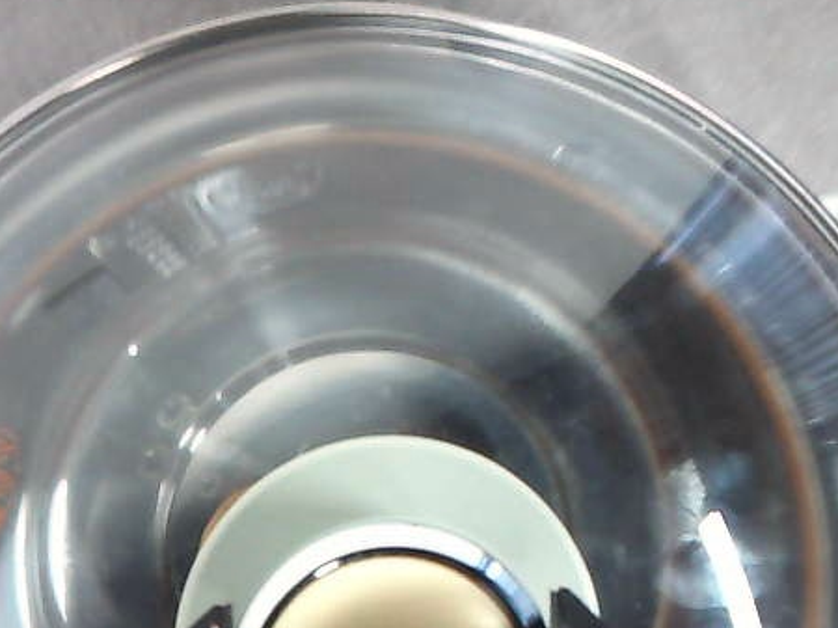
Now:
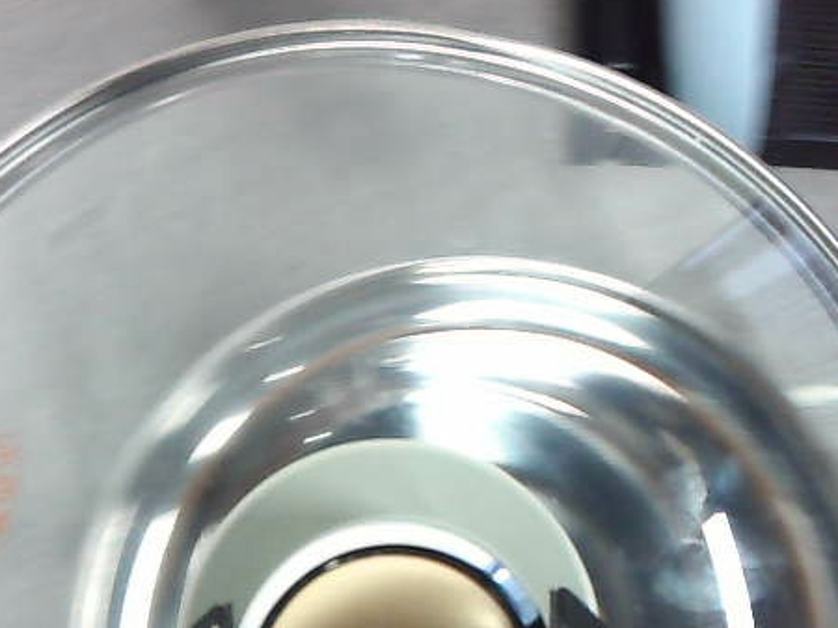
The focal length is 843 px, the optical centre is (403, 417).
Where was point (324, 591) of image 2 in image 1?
moved
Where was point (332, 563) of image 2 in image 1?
moved
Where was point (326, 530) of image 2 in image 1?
moved
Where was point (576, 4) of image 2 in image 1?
out of view
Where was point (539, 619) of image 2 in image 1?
on the gripper
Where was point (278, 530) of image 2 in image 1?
moved
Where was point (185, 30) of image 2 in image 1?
out of view
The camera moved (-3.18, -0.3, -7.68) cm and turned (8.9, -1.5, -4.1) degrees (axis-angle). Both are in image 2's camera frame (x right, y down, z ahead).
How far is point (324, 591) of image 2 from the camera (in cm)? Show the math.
Same point in image 1: it moved, so can't triangulate
Estimated depth ≈ 10.6 cm
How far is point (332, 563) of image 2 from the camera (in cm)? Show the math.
Same point in image 1: it moved, so can't triangulate
Estimated depth ≈ 10.9 cm
